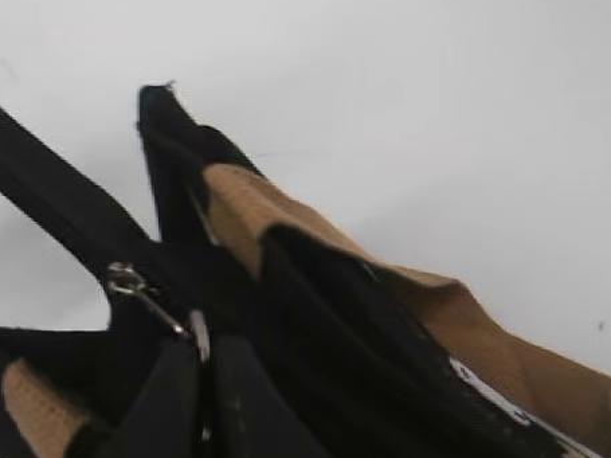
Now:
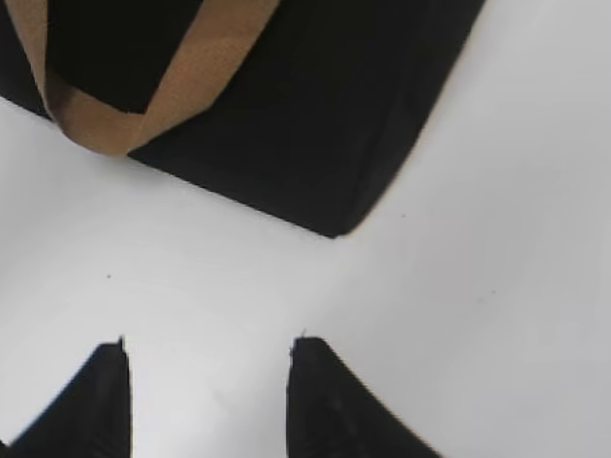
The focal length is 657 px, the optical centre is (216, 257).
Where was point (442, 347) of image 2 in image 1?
out of view
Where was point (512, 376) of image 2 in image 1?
out of view
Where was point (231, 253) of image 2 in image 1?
out of view
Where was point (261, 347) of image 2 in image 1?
out of view
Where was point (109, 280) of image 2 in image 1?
out of view
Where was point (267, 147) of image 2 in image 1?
out of view
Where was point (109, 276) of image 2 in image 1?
out of view
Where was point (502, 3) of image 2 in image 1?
out of view
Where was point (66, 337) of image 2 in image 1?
out of view
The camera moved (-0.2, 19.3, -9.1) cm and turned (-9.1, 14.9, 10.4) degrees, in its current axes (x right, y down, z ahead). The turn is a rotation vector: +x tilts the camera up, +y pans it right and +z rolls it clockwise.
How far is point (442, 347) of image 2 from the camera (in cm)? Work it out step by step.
Match in image 1: out of view, so can't triangulate
Estimated depth ≈ 32.9 cm
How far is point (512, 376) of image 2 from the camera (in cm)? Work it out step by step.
Match in image 1: out of view, so can't triangulate
Estimated depth ≈ 32.2 cm
